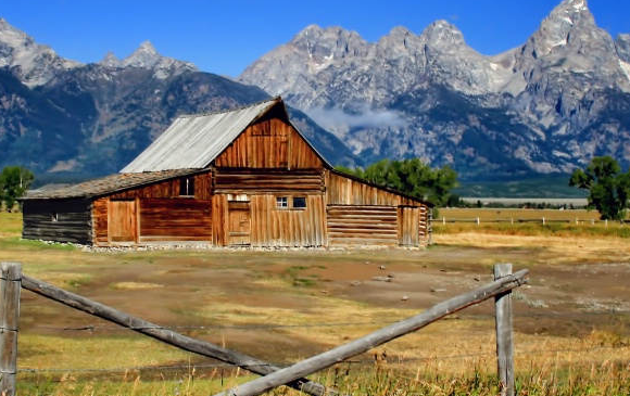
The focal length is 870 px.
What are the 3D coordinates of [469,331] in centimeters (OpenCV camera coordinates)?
(355, 307, 2010)

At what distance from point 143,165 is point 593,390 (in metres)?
54.6

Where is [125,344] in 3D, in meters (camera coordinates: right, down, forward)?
(-3.90, 3.02, 17.86)

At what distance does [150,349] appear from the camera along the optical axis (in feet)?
56.7

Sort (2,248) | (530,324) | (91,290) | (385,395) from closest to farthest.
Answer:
(385,395) < (530,324) < (91,290) < (2,248)

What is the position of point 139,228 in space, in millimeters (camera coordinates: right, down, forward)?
(-9847, 1708, 48758)

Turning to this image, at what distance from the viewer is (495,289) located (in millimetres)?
9262

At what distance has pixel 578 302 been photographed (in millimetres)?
27434

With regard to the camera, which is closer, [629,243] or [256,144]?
[256,144]

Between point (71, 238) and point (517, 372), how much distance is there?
4147 centimetres

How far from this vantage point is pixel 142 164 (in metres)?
62.8

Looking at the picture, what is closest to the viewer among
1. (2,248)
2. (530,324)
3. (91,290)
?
(530,324)

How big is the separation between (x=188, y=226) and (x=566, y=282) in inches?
926

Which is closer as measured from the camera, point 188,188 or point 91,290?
point 91,290

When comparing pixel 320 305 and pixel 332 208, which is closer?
pixel 320 305

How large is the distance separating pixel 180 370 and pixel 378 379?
5977 millimetres

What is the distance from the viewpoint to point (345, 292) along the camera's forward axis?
96.3ft

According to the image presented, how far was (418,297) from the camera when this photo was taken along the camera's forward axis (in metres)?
27.8

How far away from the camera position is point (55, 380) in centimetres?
1342

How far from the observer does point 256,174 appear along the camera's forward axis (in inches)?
2053

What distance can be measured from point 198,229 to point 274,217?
15.7 feet

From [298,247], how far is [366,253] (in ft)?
15.2

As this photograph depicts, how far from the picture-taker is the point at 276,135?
2089 inches
